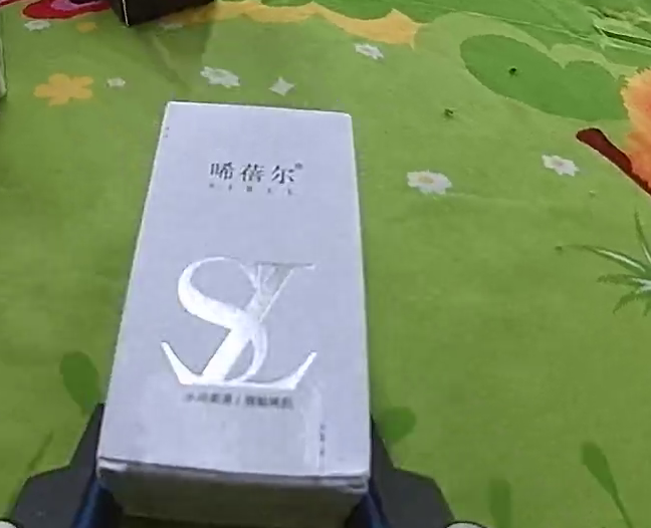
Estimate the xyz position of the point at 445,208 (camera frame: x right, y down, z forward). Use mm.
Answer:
(35, -16, 175)

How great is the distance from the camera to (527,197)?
18.3 cm

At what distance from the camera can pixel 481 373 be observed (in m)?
0.14

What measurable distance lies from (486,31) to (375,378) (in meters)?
0.17

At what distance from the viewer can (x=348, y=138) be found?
13.7cm

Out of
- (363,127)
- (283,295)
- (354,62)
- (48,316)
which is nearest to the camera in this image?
(283,295)

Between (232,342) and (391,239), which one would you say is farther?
(391,239)

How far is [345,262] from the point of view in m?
0.11

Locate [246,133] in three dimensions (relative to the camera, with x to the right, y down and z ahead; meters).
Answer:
(-0.017, -0.029, 0.134)

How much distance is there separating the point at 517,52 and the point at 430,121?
0.07 meters

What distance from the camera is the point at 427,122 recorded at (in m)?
0.20

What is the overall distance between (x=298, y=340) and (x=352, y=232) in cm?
2.7

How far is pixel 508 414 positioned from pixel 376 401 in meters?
0.03

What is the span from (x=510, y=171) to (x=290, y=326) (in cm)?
11.5

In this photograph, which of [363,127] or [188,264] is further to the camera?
[363,127]

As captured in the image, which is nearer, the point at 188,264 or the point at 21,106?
the point at 188,264

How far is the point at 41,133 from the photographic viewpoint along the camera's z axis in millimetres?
176

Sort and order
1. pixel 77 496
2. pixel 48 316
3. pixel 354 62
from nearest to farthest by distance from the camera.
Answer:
pixel 77 496 → pixel 48 316 → pixel 354 62

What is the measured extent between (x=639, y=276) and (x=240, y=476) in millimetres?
138

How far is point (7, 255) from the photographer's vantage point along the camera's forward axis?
0.482 ft

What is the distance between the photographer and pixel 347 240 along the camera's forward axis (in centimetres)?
11.8

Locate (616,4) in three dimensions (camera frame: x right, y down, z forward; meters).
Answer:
(0.156, -0.132, 0.278)

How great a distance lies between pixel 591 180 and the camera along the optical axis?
7.60 inches
